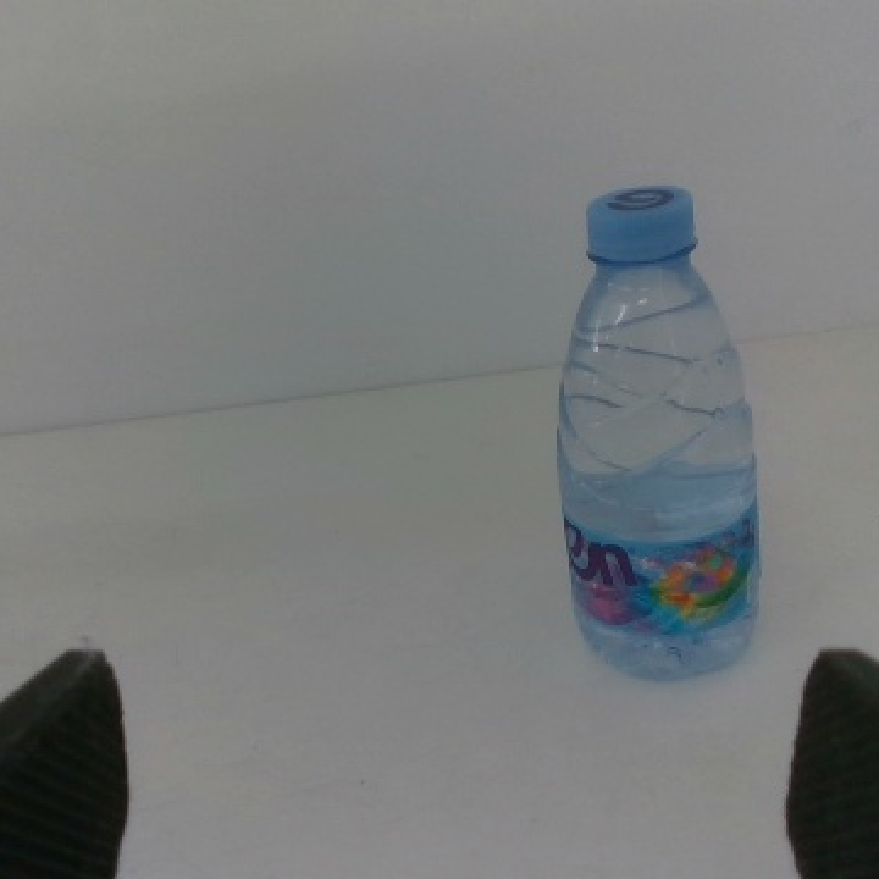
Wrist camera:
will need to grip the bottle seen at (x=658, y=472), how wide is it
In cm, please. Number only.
5.9
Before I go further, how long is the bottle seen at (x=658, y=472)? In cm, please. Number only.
16.1
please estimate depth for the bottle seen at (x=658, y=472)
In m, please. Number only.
0.335
